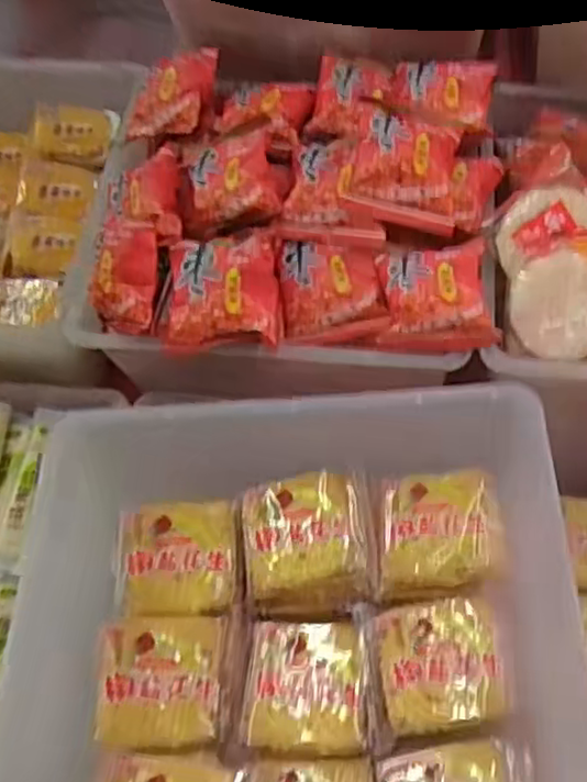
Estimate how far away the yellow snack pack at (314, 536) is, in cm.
47.3
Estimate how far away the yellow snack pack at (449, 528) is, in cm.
47.0
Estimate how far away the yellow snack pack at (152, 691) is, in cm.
43.7
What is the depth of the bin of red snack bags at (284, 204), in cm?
58.4
